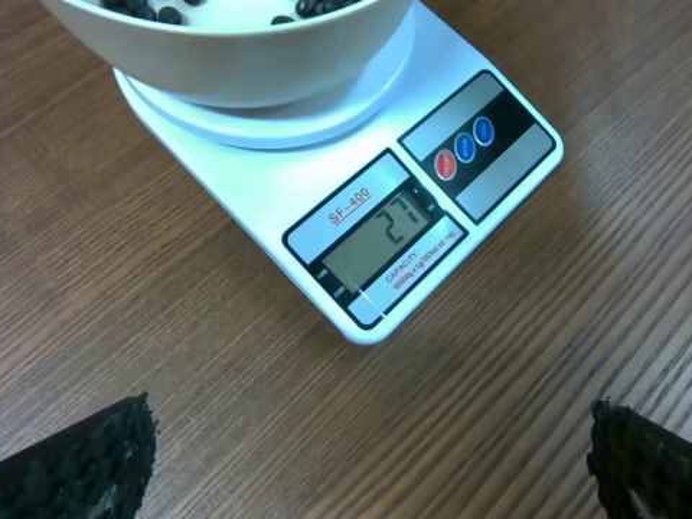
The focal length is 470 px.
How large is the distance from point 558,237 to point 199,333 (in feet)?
0.598

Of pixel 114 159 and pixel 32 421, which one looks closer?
pixel 32 421

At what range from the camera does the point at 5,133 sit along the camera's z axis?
237 millimetres

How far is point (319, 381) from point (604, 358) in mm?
138

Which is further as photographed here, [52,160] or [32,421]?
[52,160]

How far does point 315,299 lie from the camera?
20.0 cm

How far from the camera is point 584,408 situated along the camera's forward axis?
0.688ft

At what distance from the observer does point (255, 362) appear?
20.9 centimetres

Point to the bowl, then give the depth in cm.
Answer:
(251, 65), 15.1 cm

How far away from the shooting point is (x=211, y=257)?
0.730 ft

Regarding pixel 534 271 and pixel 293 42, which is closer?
pixel 293 42

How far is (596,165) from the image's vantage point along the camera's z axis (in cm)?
25.1

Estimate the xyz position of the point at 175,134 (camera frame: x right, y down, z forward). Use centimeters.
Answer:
(-7.6, -5.6, 21.5)

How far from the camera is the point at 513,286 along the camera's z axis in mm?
226

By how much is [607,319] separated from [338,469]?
0.148 meters

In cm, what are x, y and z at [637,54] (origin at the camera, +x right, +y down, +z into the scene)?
(18.2, -12.9, 27.7)

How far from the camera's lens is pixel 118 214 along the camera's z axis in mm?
227

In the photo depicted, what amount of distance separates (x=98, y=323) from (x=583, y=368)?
0.730 feet
